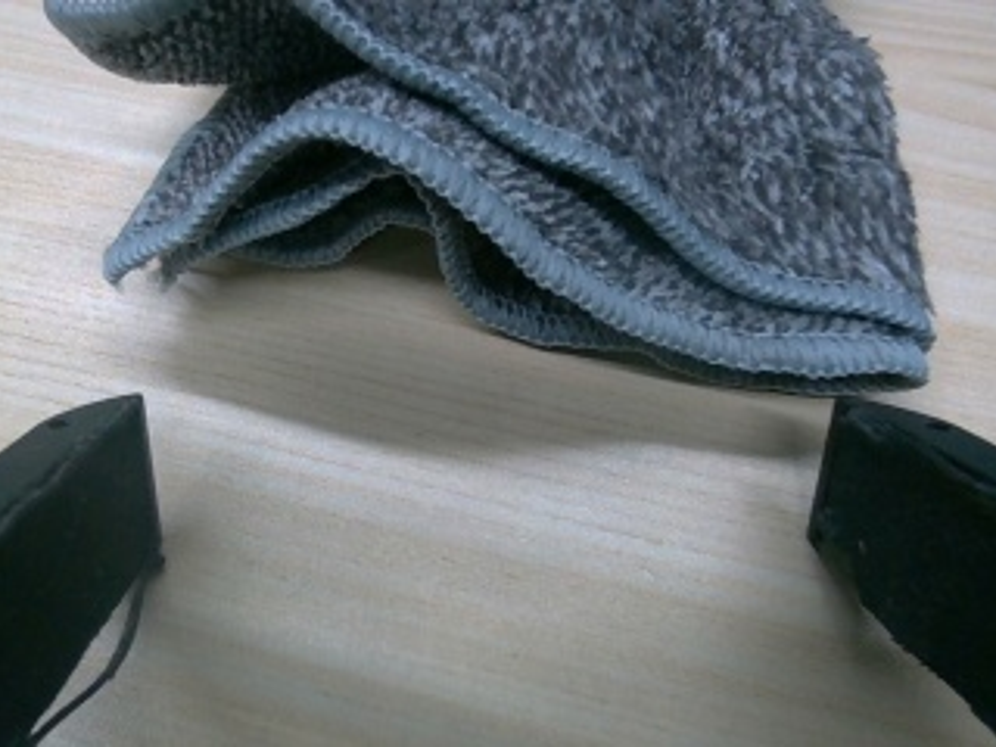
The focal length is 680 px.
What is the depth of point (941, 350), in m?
0.109
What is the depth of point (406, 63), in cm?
8.4
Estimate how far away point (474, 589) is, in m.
0.094
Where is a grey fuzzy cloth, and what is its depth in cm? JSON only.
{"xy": [630, 147], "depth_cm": 9.1}
